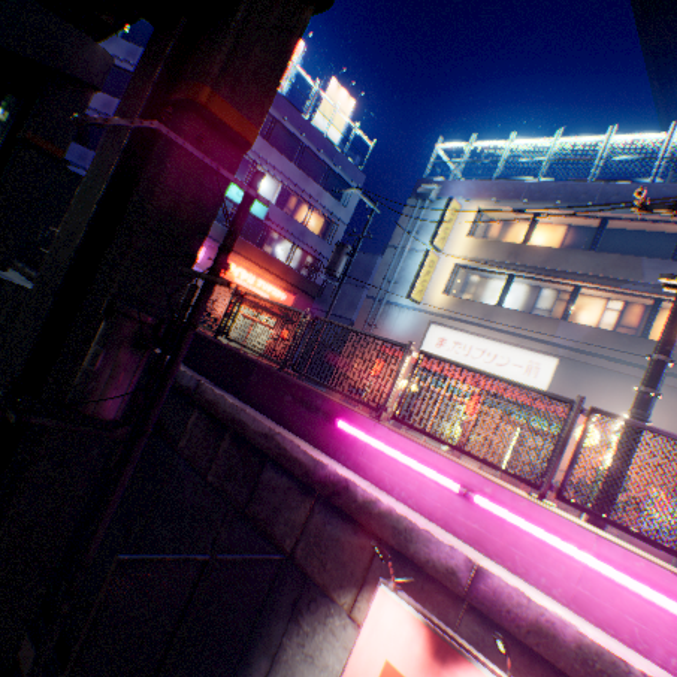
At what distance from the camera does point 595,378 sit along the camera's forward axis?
17.9 m

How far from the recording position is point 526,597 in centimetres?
458

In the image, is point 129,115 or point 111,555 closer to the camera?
point 129,115

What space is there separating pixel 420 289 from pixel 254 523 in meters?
17.6

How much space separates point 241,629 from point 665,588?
5.33 m

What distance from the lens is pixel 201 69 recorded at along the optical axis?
8.33 metres

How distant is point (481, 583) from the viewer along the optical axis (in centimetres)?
486

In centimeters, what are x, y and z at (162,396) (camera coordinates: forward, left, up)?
(751, 282, -92)

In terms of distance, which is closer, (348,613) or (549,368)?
(348,613)

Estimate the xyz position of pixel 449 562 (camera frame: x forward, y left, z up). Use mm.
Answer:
(5128, -1163, -2378)

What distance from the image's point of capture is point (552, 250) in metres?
20.2

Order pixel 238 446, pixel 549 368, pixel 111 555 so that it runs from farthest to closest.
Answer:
pixel 549 368 → pixel 111 555 → pixel 238 446

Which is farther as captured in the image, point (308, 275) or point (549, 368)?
point (308, 275)

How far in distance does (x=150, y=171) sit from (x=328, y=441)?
564 centimetres

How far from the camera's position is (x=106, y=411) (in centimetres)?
666

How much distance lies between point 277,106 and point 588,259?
67.7 ft

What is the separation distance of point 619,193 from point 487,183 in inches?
233

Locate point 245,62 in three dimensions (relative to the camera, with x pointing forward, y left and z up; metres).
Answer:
(8.64, 1.71, 5.04)

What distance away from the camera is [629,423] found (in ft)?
17.8

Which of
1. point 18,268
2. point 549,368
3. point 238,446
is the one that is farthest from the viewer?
point 18,268

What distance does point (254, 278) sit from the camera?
31.8m

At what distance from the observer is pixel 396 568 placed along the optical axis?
18.5 ft

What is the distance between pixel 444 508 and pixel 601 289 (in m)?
16.0
